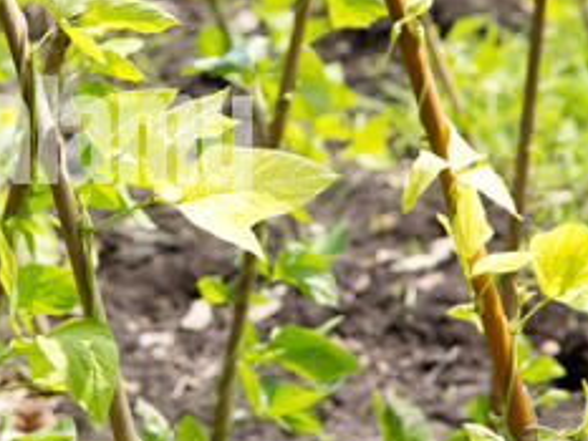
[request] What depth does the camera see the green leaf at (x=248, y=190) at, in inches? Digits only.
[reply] 40.4
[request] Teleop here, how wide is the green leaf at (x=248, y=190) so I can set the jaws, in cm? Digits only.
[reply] 6.1
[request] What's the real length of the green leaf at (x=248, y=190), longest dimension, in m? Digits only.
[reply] 0.090
